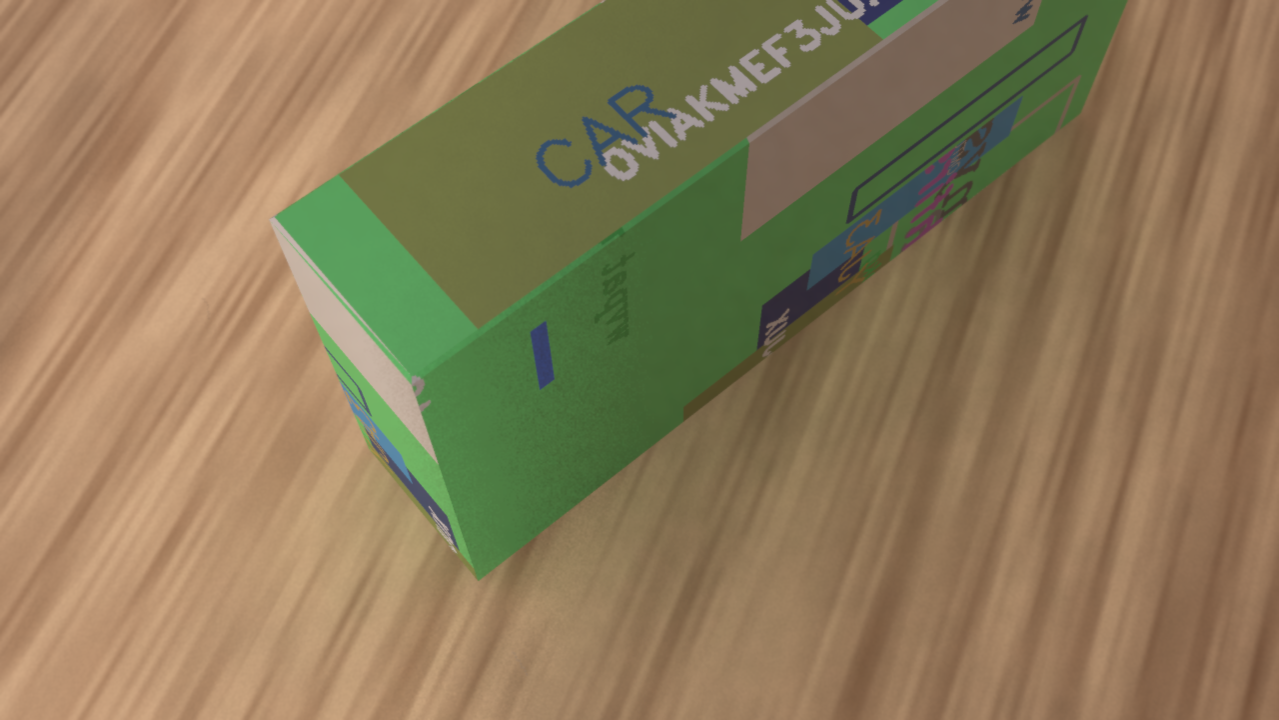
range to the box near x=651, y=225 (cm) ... 25
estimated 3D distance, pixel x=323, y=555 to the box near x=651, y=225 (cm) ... 12
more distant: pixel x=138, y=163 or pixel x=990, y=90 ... pixel x=138, y=163
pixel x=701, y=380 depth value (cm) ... 32
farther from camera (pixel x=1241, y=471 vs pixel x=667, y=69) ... pixel x=1241, y=471
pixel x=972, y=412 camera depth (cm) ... 33
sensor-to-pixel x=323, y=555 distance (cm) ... 32
